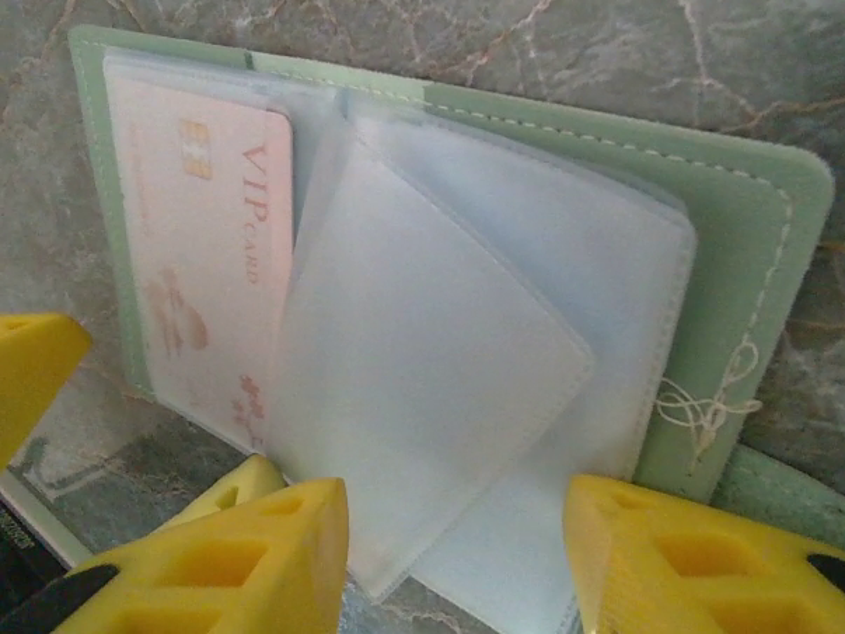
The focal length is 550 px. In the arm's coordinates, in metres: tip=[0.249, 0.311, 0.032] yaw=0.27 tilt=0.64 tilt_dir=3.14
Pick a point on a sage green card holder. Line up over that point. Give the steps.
Sage green card holder: at (758, 198)
Where the gripper would land: (492, 466)
Error right in the picture ≈ 0.037 m
Error up in the picture ≈ 0.052 m
Picture right, in the arm's axes = (cos(yaw), sin(yaw)) = (cos(0.27), sin(0.27)) = (0.964, 0.267)
Picture up, in the arm's axes = (-sin(yaw), cos(yaw)) = (-0.267, 0.964)
Move = error right * picture right + error up * picture up = 0.037 * (0.964, 0.267) + 0.052 * (-0.267, 0.964) = (0.022, 0.060) m
Target = tip + move = (0.249, 0.311) + (0.022, 0.060) = (0.271, 0.371) m
Distance to move = sqrt(0.022^2 + 0.060^2) = 0.064 m
Lined up already (within 0.02 m)? 0.064 >= 0.02, so no
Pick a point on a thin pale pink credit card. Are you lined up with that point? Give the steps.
Thin pale pink credit card: at (203, 160)
Where the gripper would land: (492, 466)
Error right in the picture ≈ -0.066 m
Error up in the picture ≈ 0.054 m
Picture right, in the arm's axes = (cos(yaw), sin(yaw)) = (cos(0.27), sin(0.27)) = (0.964, 0.267)
Picture up, in the arm's axes = (-sin(yaw), cos(yaw)) = (-0.267, 0.964)
Move = error right * picture right + error up * picture up = -0.066 * (0.964, 0.267) + 0.054 * (-0.267, 0.964) = (-0.078, 0.034) m
Target = tip + move = (0.249, 0.311) + (-0.078, 0.034) = (0.171, 0.345) m
Distance to move = sqrt((-0.078)^2 + 0.034^2) = 0.085 m
Lined up (within 0.02 m)? 0.085 >= 0.02, so no
